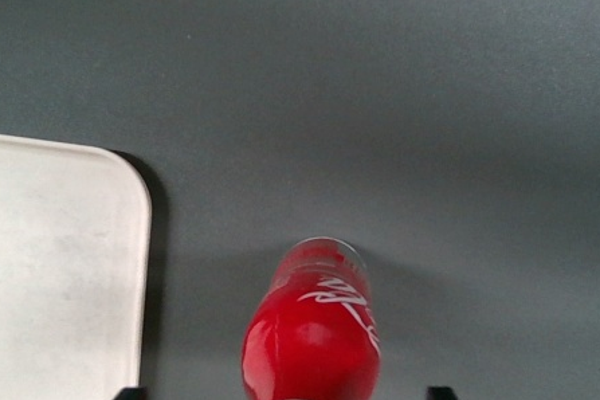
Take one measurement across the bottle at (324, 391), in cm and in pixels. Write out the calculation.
True size ≈ 3.9 cm
Opposite edges: (245, 388), (371, 394)
Size in pixels = √((371 − 245)² + (394 − 388)²) = 126 px
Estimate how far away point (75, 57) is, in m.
0.275
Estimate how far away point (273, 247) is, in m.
0.289
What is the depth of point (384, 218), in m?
0.286
